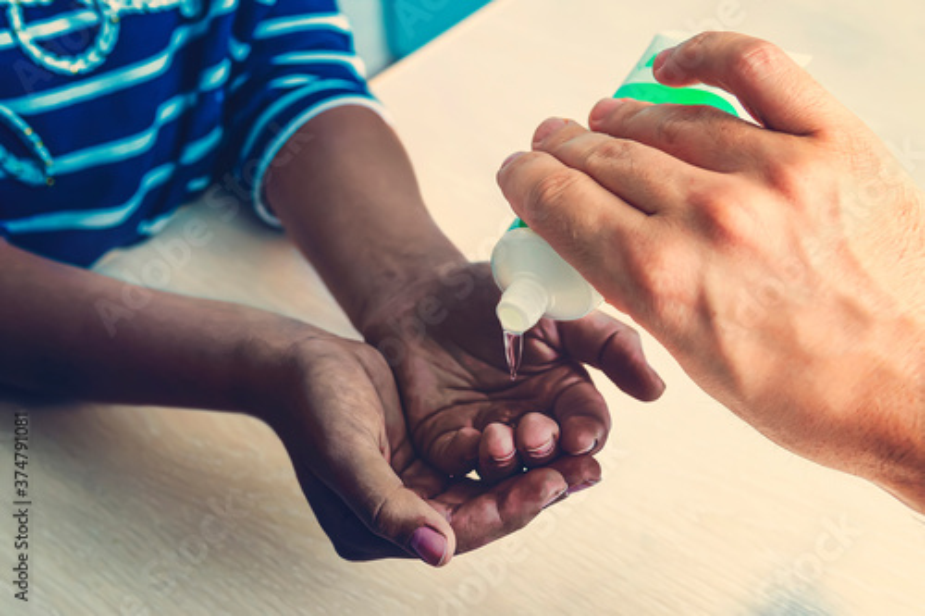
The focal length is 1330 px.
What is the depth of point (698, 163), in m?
0.460
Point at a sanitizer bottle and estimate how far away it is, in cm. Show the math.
Position in the image: (541, 261)
Edges: (511, 372), (685, 36)
Size in pixels = √((685 − 511)² + (372 − 36)²) = 378 px
Real size ≈ 13.5 cm
Distance from the camera = focal length × real size ÷ size in pixels = 1330 × 13.5 ÷ 378 = 47.5 cm
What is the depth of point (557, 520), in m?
0.523
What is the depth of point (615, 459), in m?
0.541
